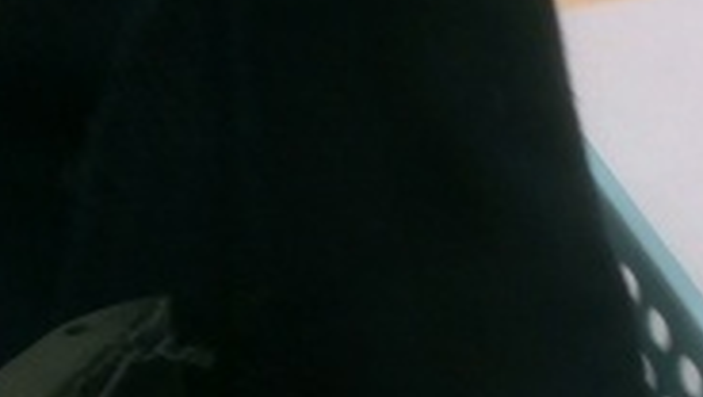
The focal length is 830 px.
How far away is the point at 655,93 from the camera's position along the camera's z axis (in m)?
0.37

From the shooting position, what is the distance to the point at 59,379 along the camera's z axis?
7.7 cm

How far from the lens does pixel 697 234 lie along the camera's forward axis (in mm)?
296

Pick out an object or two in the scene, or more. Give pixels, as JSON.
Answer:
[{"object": "cloth", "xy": [326, 292]}]

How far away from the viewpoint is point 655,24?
0.41 metres

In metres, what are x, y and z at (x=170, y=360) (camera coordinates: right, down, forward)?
(-0.019, 0.017, 0.090)

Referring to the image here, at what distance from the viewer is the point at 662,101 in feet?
1.18

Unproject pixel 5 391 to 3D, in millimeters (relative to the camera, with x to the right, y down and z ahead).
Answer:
(-30, 17, 76)

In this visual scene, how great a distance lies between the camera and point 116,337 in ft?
0.28

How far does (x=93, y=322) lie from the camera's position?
0.292ft

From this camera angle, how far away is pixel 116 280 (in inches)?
4.71
